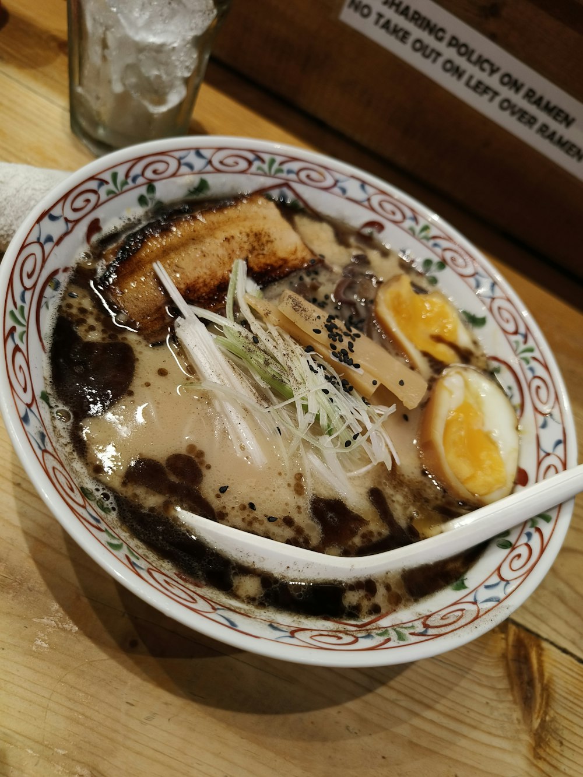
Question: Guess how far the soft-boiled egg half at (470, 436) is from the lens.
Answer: 30.8 centimeters.

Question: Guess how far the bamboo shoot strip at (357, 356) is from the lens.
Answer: 31.0 centimeters.

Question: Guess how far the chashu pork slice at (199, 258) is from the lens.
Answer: 31.1 centimeters.

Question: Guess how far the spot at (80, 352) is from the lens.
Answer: 28.1 centimeters.

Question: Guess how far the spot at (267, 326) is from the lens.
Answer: 30.8 centimeters.

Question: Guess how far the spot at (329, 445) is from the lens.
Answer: 29.3 centimeters.

